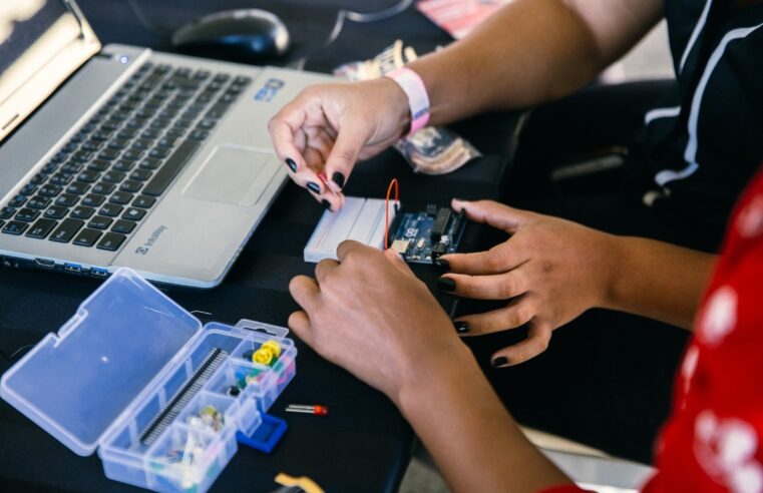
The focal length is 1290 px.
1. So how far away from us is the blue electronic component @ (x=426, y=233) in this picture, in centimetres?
99 centimetres
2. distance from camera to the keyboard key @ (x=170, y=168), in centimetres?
104 centimetres
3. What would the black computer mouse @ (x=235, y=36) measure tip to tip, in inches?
4 inches
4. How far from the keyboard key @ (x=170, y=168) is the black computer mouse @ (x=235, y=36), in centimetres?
20 centimetres
